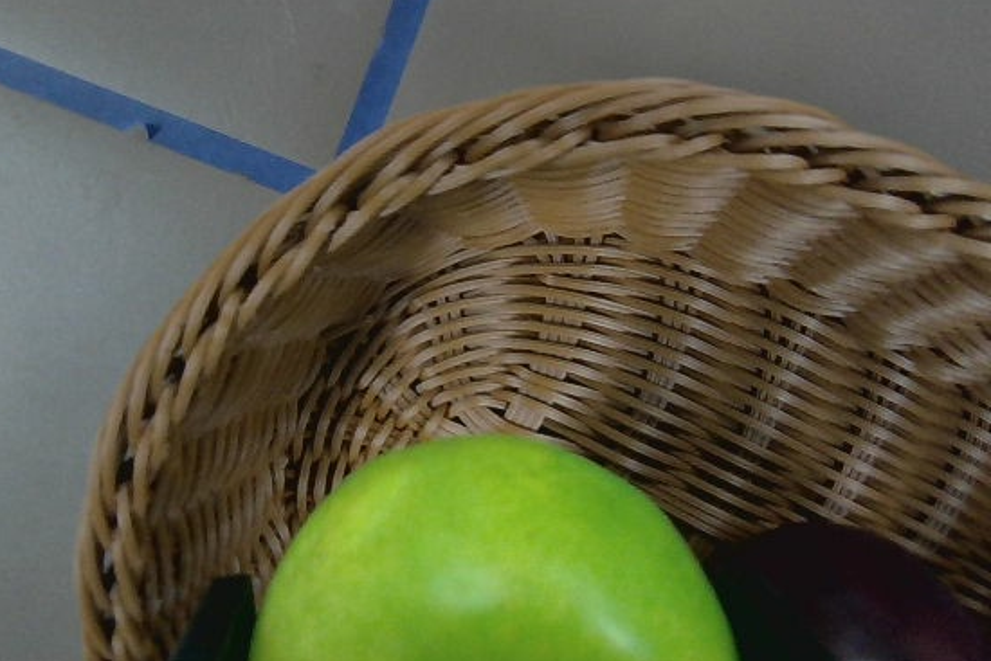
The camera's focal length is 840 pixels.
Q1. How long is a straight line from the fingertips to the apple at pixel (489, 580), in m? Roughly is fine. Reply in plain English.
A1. The distance separating the apple at pixel (489, 580) from the fingertips is 0.02 metres.

